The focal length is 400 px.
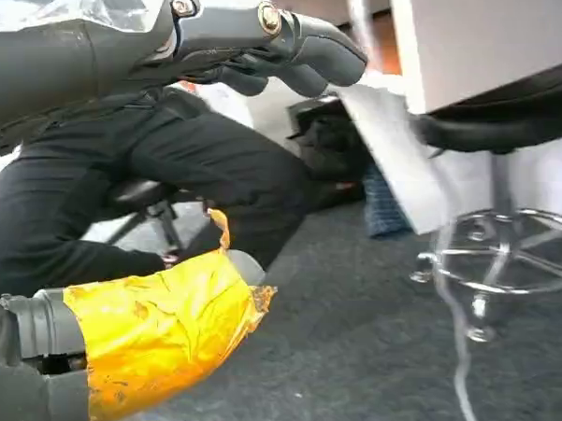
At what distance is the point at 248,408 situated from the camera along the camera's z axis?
2.523 feet

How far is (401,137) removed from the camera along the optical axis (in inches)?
38.78

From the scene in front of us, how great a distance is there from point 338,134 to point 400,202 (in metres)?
0.31

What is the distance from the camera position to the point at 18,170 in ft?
2.20

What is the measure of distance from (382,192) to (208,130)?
631mm

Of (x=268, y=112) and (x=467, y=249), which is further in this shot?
(x=268, y=112)

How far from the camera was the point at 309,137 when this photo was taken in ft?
4.09

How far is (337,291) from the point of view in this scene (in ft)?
3.27

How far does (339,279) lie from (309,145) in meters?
0.43

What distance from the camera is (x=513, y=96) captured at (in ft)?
2.11

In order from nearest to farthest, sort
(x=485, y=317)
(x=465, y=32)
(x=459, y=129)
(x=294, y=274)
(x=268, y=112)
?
(x=465, y=32) → (x=459, y=129) → (x=485, y=317) → (x=294, y=274) → (x=268, y=112)

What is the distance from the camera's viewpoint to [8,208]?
2.015 feet

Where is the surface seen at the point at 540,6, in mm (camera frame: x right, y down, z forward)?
(193, -154, 316)

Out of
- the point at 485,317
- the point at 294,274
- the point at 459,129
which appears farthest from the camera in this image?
the point at 294,274

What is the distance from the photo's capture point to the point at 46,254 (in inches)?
23.82

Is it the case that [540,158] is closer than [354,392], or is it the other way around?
[354,392]

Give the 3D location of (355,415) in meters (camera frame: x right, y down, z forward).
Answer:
(0.128, 0.357, 0.702)

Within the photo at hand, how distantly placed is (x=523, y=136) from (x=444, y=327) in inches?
15.64

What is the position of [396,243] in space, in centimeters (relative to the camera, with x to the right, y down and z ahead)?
(30.5, 8.7, 109.7)

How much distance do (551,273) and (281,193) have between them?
0.60 m

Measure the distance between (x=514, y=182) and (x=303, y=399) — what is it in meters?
0.56

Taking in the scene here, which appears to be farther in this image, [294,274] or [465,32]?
[294,274]

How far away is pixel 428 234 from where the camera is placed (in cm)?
108.2
